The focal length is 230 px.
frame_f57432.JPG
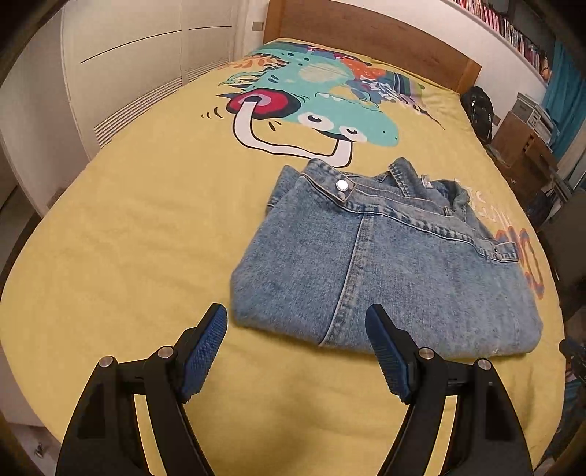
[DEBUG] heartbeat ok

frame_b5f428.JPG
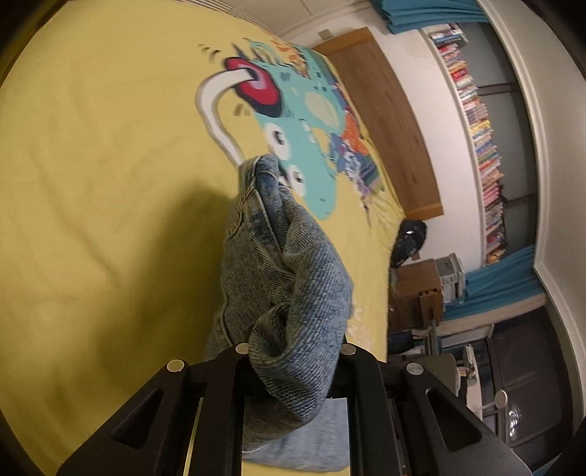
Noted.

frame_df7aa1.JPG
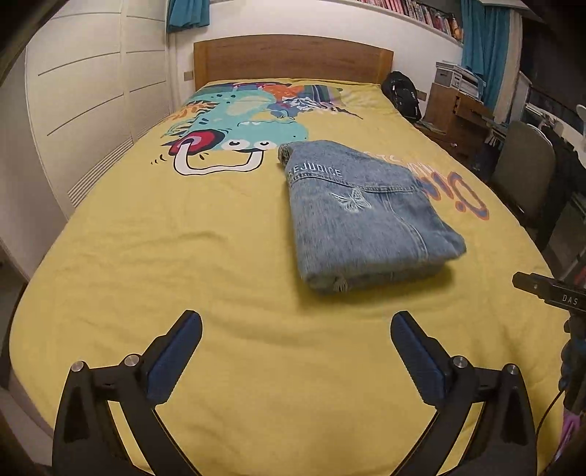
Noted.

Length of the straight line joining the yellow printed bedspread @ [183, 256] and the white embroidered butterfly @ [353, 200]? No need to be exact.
Looks like 254 millimeters.

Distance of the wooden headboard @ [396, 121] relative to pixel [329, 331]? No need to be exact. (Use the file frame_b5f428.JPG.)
That's roughly 1641 millimeters.

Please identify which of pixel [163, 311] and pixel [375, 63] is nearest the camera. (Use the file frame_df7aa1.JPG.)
Pixel [163, 311] is in front.

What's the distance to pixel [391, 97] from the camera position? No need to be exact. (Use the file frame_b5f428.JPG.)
1181 millimeters.

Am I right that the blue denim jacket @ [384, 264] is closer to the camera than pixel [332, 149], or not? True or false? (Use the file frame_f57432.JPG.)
true

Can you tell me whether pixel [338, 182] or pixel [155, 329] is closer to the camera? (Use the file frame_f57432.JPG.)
Pixel [155, 329] sits closer.

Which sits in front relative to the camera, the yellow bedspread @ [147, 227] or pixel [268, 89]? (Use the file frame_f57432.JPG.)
The closer one is the yellow bedspread @ [147, 227].

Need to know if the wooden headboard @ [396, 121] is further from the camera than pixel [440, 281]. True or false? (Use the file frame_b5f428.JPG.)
false

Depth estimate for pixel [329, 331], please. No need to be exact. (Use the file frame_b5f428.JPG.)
That's 69 millimeters.

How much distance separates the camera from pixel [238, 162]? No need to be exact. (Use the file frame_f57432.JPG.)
328 millimeters.

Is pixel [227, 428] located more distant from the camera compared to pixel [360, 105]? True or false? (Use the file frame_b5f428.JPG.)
false

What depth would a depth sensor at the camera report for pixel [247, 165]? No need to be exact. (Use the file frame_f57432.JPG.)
Its depth is about 325 millimeters.

